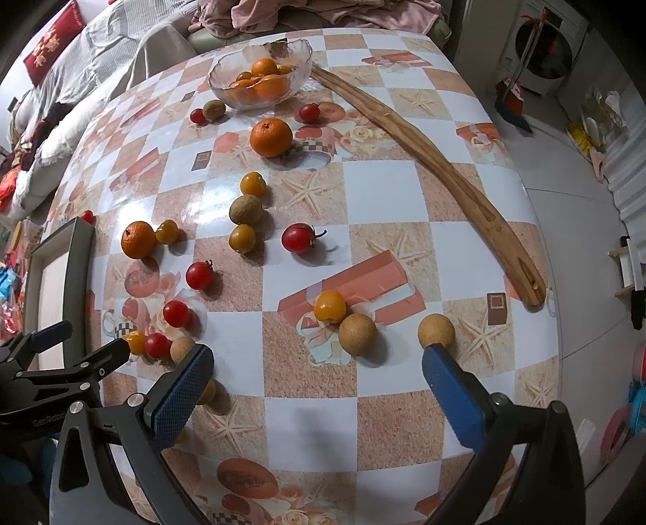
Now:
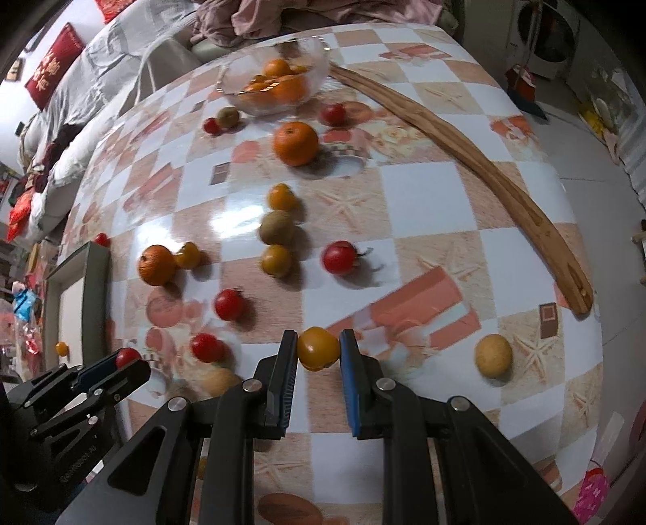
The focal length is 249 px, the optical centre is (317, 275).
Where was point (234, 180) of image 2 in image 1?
[214, 167]
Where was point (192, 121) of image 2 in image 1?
[181, 110]
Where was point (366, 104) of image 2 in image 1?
[340, 105]
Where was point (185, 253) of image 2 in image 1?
[165, 230]
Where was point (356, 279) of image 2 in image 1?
[311, 257]
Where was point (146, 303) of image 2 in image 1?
[125, 276]
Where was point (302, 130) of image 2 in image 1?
[277, 126]
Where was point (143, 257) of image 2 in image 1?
[127, 232]
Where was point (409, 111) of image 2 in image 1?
[377, 114]
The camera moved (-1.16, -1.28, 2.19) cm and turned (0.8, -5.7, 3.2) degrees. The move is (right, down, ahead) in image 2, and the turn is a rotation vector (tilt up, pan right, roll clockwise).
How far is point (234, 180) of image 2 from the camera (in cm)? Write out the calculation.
Same point in image 1: (214, 167)
Lens distortion: too large to triangulate
Depth by eye ≈ 20.7 cm
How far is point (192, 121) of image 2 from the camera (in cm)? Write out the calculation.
Same point in image 1: (181, 110)
Lens distortion: too large to triangulate
Depth by eye ≈ 25.9 cm
